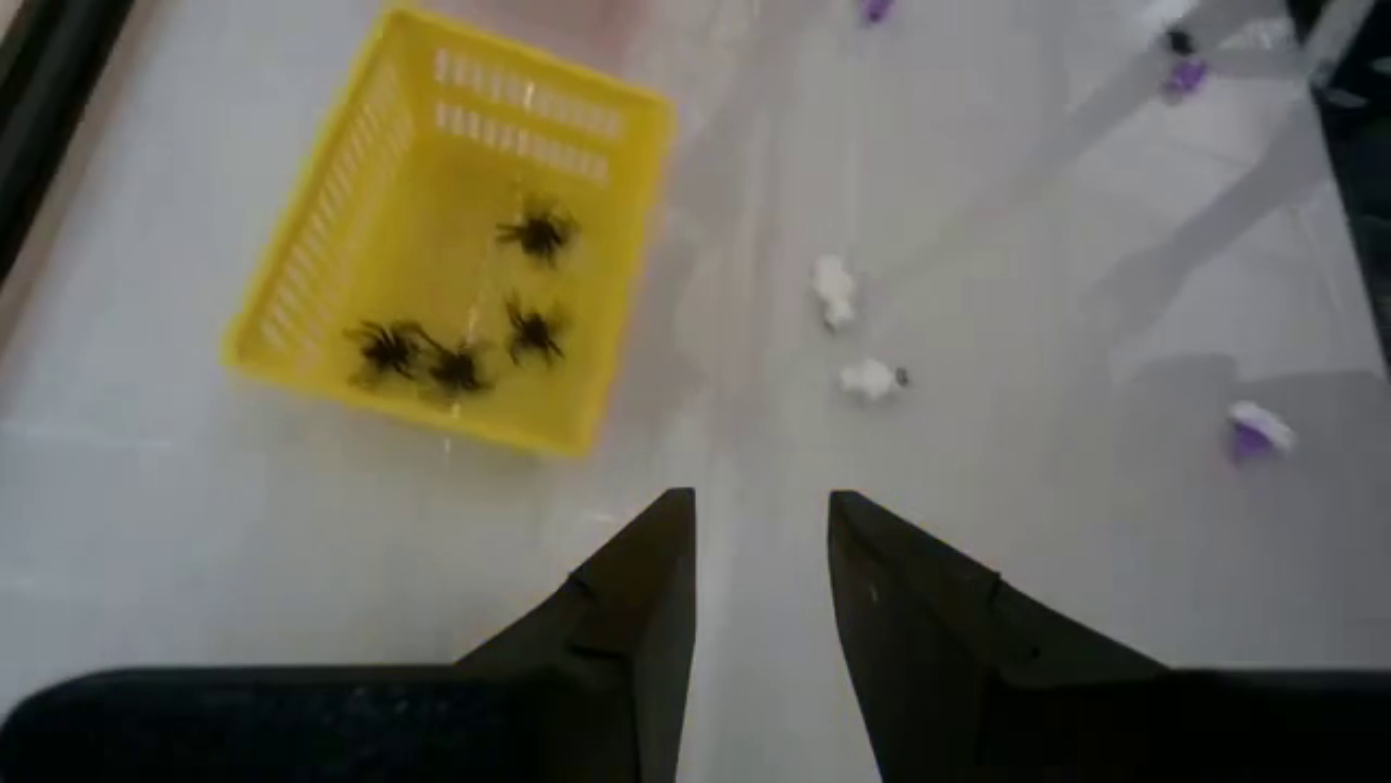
How far is it from the small black spider at (548, 229) over to the yellow basket at (481, 131)?
A. 5.0 cm
B. 2.0 cm
C. 3.2 cm
=> A
What's the depth of the small black spider at (548, 229) in this frame?
A. 30.2 cm
B. 8.6 cm
C. 13.1 cm
D. 19.9 cm
=> A
Find the true width of the yellow basket at (481, 131).
A. 7.1 cm
B. 11.1 cm
=> B
Please tell me the depth of the yellow basket at (481, 131) as seen from the camera.
A. 29.8 cm
B. 15.2 cm
C. 7.7 cm
=> A
